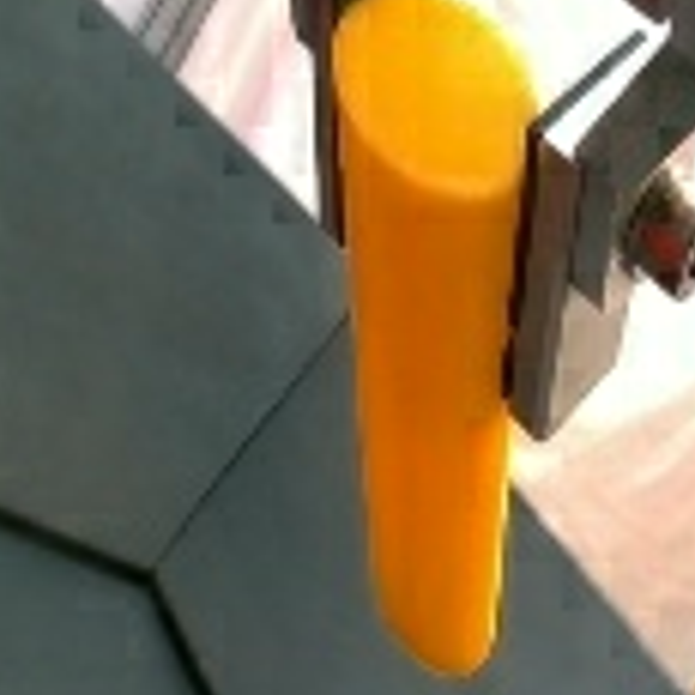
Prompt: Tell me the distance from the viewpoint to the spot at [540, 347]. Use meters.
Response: approximately 0.120 m

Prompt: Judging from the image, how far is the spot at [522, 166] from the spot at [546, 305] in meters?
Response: approximately 0.013 m

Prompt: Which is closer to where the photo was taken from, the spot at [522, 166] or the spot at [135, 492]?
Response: the spot at [522, 166]

